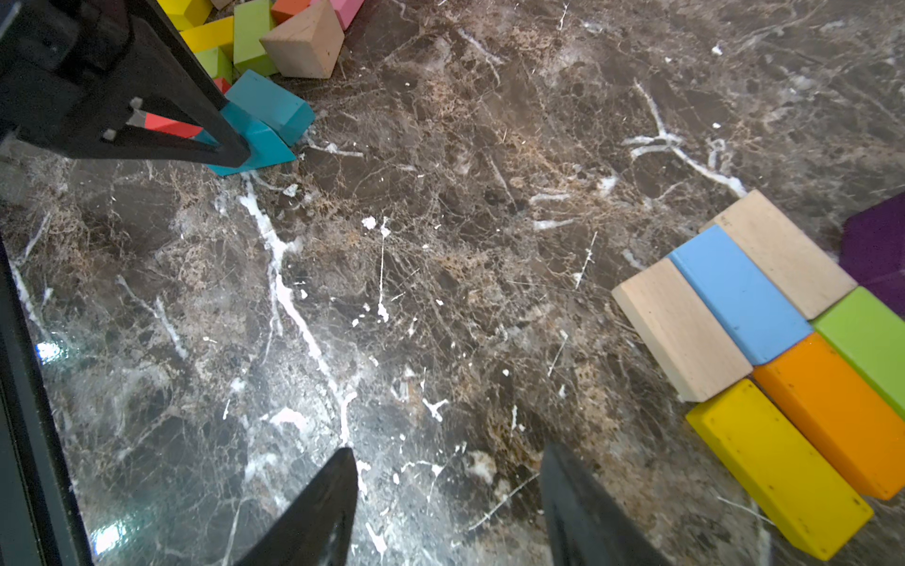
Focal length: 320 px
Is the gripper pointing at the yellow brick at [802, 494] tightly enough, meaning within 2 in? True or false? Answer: False
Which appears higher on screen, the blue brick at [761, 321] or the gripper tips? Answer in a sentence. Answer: In the photo, the blue brick at [761, 321] appears higher than the gripper tips.
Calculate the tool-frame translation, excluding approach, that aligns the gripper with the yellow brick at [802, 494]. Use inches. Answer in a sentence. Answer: In the tool frame, pointing the fingers straight at the yellow brick at [802, 494] calls for a shift of 5.6 in to the right and 1.7 in down.
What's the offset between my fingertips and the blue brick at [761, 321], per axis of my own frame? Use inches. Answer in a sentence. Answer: Using the gripper's own axes, the move from the fingertips to the blue brick at [761, 321] is 5.7 in to the right, 0.2 in up and 2.5 in forward.
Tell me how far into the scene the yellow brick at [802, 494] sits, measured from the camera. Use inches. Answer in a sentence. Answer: The distance from the camera to the yellow brick at [802, 494] comes out to 5.1 in.
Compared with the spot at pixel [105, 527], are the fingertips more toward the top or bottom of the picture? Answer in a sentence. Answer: The fingertips are closer to the top edge than the spot at pixel [105, 527].
